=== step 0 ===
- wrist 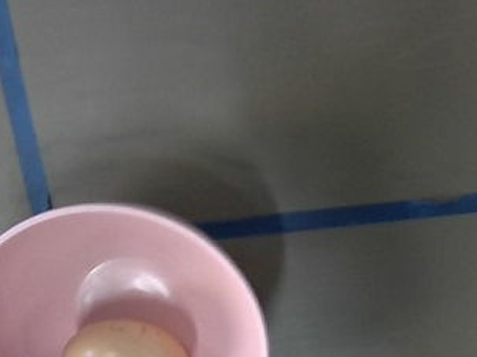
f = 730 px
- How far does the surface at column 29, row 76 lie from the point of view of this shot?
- 0.343 metres.
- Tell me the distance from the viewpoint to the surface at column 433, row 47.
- 0.336 metres.
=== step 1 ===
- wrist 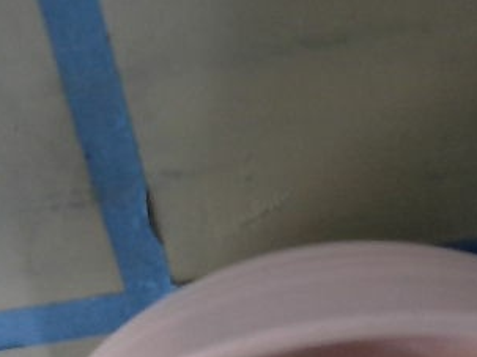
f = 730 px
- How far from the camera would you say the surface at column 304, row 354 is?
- 0.147 metres.
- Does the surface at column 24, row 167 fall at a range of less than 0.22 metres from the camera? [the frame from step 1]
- Yes.
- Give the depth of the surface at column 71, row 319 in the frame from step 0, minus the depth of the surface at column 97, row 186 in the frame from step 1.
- 0.219 metres.
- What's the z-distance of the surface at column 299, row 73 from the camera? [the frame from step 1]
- 0.130 metres.
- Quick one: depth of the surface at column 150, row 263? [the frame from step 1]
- 0.145 metres.
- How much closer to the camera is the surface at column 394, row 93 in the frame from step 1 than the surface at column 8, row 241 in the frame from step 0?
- 0.173 metres.
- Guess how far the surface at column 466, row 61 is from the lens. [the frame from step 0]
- 0.336 metres.
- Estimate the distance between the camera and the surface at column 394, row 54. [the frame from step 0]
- 0.337 metres.
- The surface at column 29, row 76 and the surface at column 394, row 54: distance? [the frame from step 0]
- 0.167 metres.
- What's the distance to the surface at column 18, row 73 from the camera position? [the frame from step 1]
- 0.130 metres.
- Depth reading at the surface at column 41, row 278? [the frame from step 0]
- 0.345 metres.
